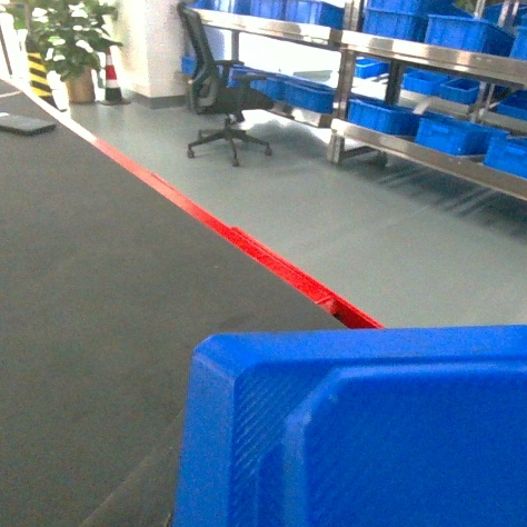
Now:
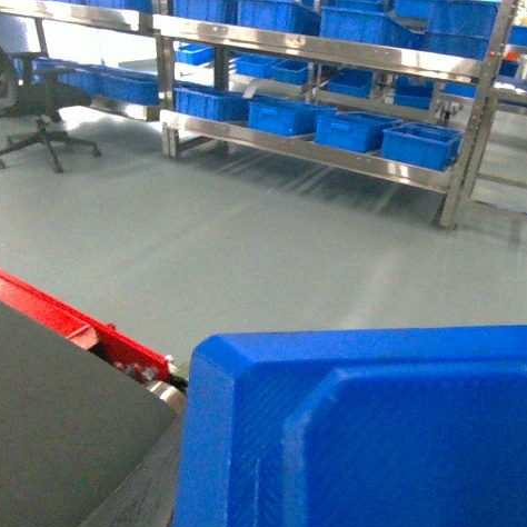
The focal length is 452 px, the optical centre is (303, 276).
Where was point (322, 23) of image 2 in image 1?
[516, 44]
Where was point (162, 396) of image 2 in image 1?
hidden
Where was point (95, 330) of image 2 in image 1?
[335, 301]
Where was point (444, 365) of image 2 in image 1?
on the gripper
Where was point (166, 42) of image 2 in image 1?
[349, 56]
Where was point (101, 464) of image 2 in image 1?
hidden
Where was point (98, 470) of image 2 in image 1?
hidden
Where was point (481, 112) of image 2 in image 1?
out of view
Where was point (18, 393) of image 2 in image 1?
hidden
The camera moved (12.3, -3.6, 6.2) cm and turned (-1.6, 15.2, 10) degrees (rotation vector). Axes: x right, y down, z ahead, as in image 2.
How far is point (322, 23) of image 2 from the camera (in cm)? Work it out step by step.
In image 1: (516, 44)
Lens distortion: small
Corrected for the turn = (516, 44) rotated by (1.6, -15.2, -10) degrees = (345, 24)
Parallax in x = 345 - 322 = 23 px
Pixels from centre = 345 - 303 = 42 px
Depth = (focal length * move right - pixels from centre * move ahead) / parallax = (452 * 12.3 - 42 * 6.2) / 23 = (5559.6 - 260.4) / 23 = 5299.2 / 23 = 230.4 cm
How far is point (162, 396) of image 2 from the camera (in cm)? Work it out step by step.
In image 1: hidden, so can't triangulate
Depth: about 42.5 cm
